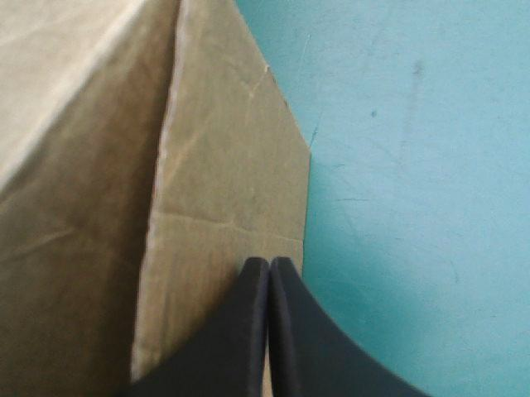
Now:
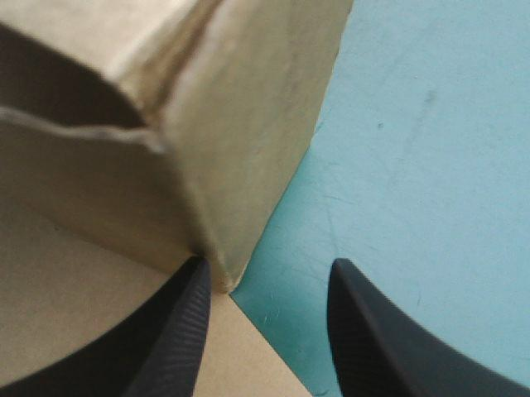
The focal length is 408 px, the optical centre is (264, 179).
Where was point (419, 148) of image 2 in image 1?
[419, 125]
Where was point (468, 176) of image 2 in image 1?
[477, 139]
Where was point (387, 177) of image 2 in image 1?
[394, 164]
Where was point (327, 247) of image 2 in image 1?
[354, 248]
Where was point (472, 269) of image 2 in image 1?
[503, 232]
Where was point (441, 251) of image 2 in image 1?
[468, 223]
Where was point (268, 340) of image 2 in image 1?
hidden
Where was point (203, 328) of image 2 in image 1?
on the gripper
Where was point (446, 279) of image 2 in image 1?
[479, 249]
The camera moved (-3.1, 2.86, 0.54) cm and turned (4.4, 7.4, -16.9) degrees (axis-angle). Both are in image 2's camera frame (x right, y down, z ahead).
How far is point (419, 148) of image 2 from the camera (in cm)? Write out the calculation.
Same point in image 1: (419, 125)
Lens distortion: small
Corrected for the turn = (419, 125) rotated by (-4.4, -7.4, 16.9) degrees = (366, 195)
Shift in x = 366 - 419 = -53 px
Pixels from centre = 366 - 264 = 102 px
Depth = (focal length · move right - pixels from centre · move ahead) / shift = (408 · (-3.1) - 102 · 0.54) / (-53) = (-1264.8 - 55.08) / (-53) = -1319.88 / (-53) = 24.9 cm
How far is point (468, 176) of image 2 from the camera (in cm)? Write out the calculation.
Same point in image 1: (477, 139)
Lens distortion: small
Corrected for the turn = (477, 139) rotated by (-4.4, -7.4, 16.9) degrees = (412, 224)
Shift in x = 412 - 468 = -56 px
Pixels from centre = 412 - 264 = 148 px
Depth = (focal length · move right - pixels from centre · move ahead) / shift = (408 · (-3.1) - 148 · 0.54) / (-56) = (-1264.8 - 79.92) / (-56) = -1344.72 / (-56) = 24.0 cm
